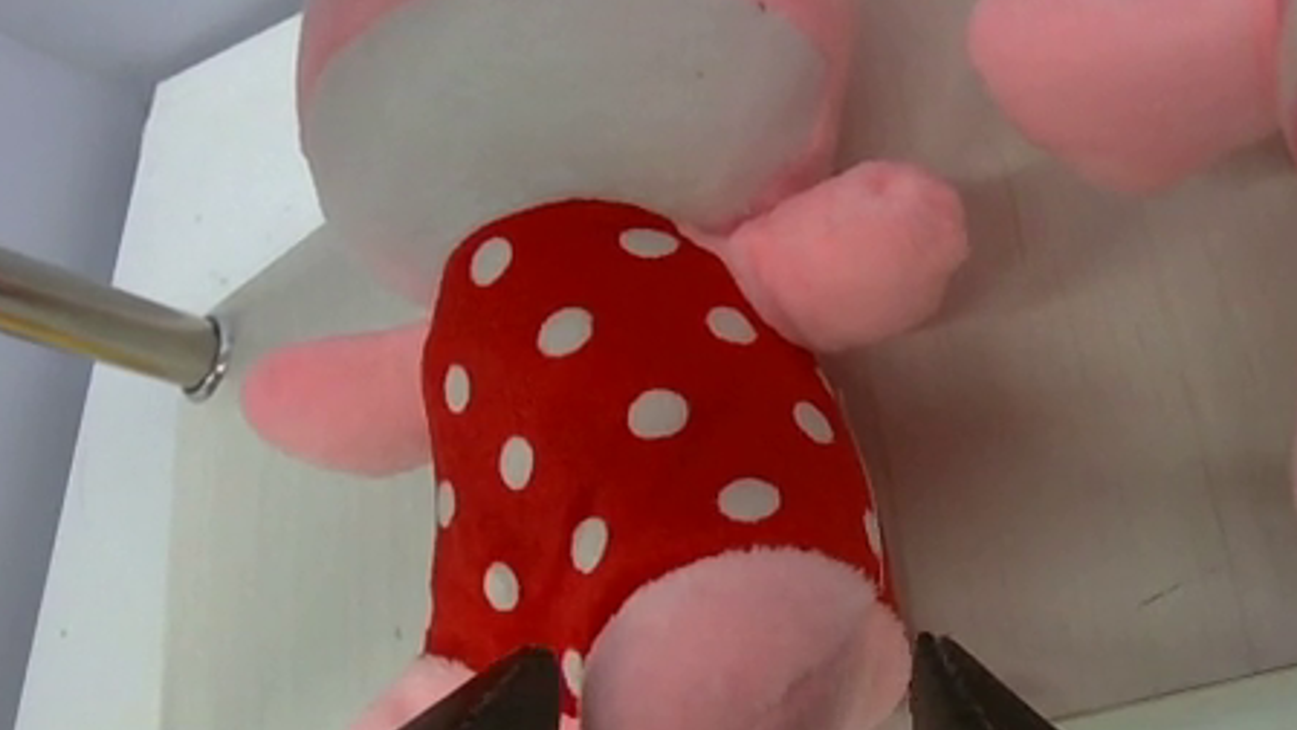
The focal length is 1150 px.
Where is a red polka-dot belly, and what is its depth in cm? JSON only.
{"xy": [635, 430], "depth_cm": 15.3}
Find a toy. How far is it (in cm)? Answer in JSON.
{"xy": [577, 50], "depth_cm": 15.9}
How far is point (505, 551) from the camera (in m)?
0.164
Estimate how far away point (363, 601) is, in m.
0.300
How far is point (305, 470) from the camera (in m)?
0.327
